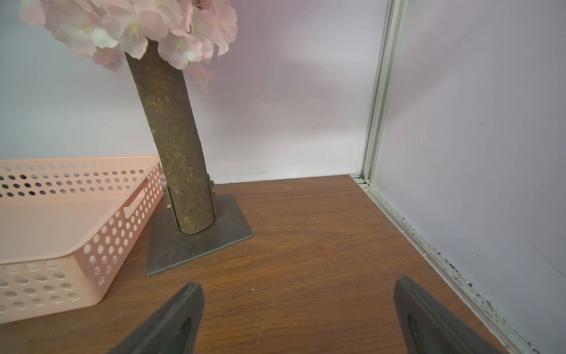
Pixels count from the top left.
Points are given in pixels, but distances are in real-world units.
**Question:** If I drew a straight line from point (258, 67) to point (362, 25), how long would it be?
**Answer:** roughly 24.0 centimetres

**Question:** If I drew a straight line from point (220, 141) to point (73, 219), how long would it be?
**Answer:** roughly 29.5 centimetres

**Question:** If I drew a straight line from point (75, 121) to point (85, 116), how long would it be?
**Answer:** roughly 2.1 centimetres

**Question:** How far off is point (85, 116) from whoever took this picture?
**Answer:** roughly 39.6 centimetres

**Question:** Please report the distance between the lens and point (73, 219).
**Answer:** roughly 35.9 centimetres

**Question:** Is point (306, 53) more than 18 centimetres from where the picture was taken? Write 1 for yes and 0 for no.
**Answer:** 1

